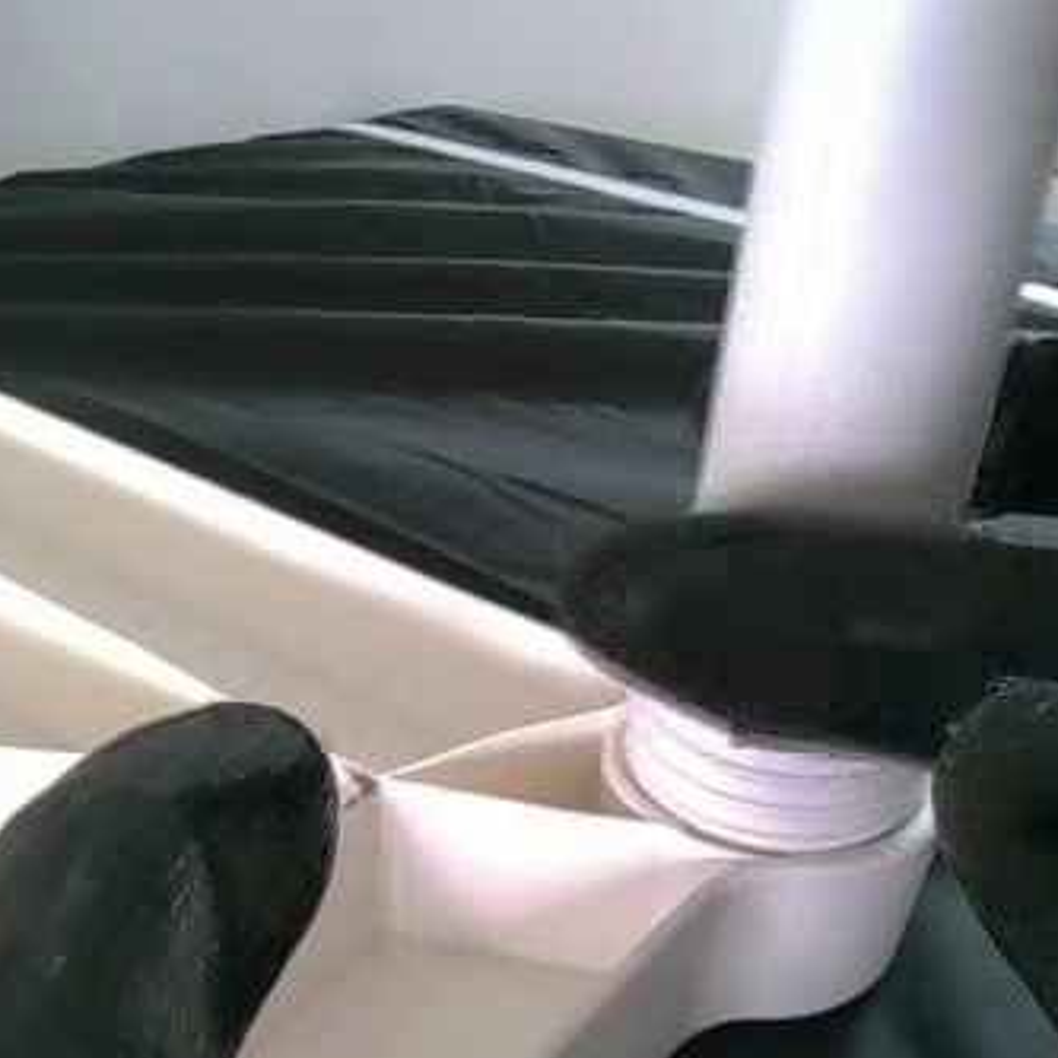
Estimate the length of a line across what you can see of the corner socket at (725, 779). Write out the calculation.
Actual span ≈ 4.5 cm
Opposite edges: (603, 747), (901, 827)
Span in the image = sqrt((901 - 603)^2 + (827 - 747)^2) = 309 px
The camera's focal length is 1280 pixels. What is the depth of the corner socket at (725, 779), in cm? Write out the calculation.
Depth = focal length * actual span / span in the image = 1280 * 4.5 / 309 = 18.6 cm
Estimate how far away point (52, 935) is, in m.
0.064
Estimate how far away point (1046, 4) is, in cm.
14.1
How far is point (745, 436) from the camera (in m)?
0.173
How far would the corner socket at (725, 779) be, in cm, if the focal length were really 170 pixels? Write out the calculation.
Depth = focal length * actual span / span in the image = 170 * 4.5 / 309 = 2.5 cm
